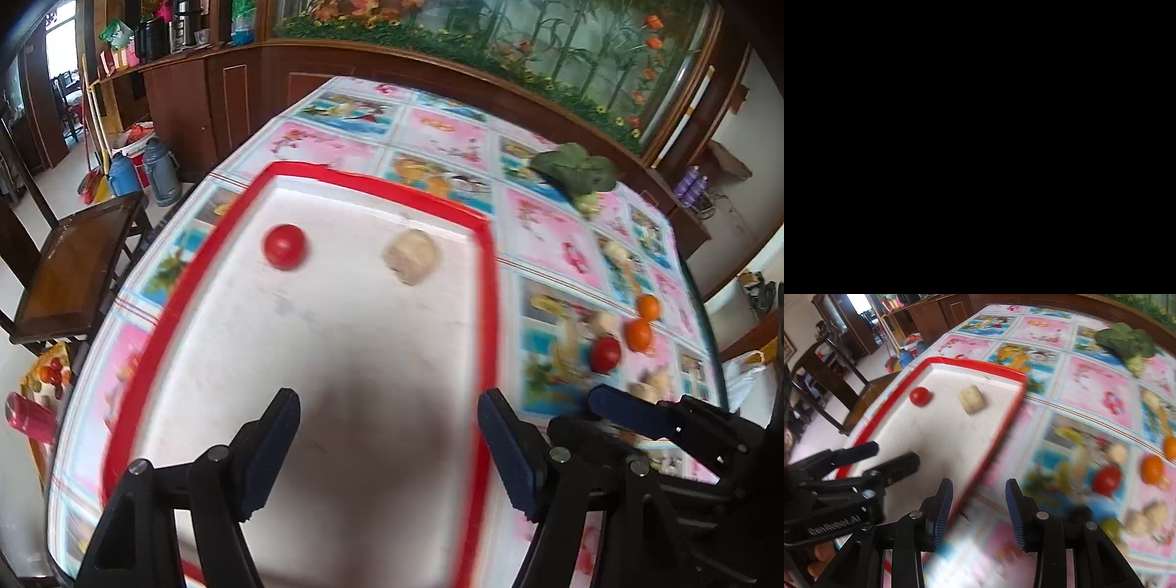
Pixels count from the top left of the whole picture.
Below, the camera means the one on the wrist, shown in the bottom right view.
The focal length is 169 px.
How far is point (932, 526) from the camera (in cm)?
7.1
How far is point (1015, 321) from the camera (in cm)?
34.7
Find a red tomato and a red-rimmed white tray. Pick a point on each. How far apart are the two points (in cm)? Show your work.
Red tomato: pixel (920, 396), depth ≈ 23.8 cm
Red-rimmed white tray: pixel (978, 364), depth ≈ 23.9 cm
Difference in the image plane ≈ 10.0 cm
Depth difference = 23.9 - 23.8 = 0.1 cm
Distance = sqrt(difference in the image plane^2 + depth difference^2) = sqrt(10.0^2 + 0.1^2) = 10.0 cm
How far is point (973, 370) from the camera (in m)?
0.25
